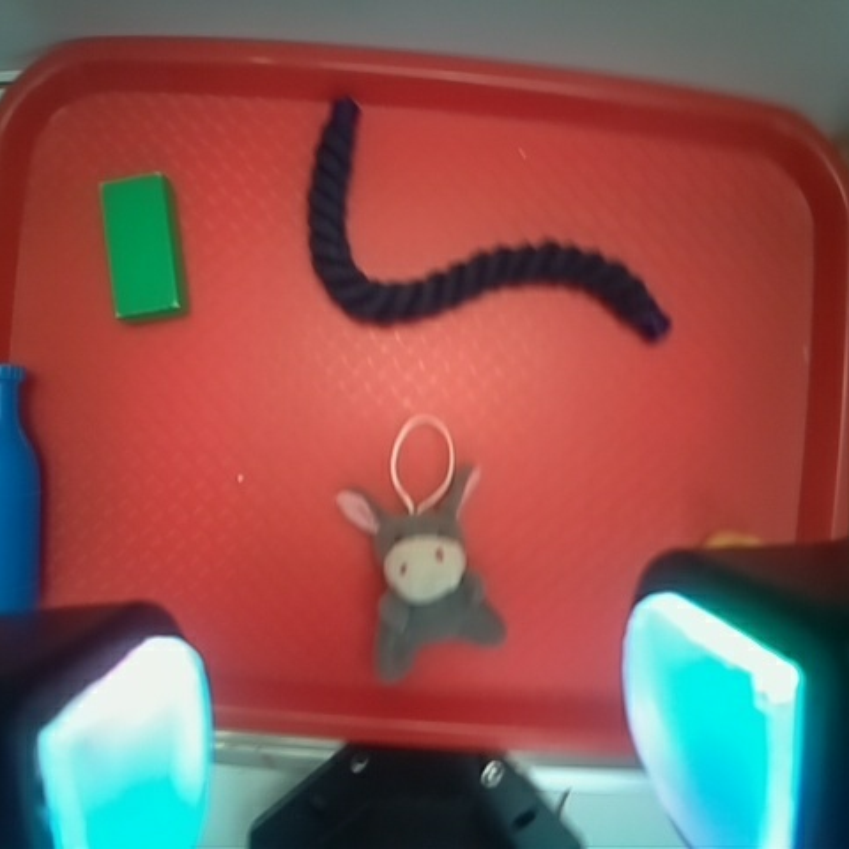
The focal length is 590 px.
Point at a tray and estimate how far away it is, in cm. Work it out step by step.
Pixel: (200, 437)
Edges: (374, 741), (438, 58)
Size in the image = sqrt((438 - 374)**2 + (741 - 58)**2) = 686 px
True size ~ 30.0 cm
Distance = focal length * true size / size in the image = 590 * 30.0 / 686 = 25.8 cm
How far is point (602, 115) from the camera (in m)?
0.259
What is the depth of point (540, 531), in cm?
26.5
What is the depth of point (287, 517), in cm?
25.9
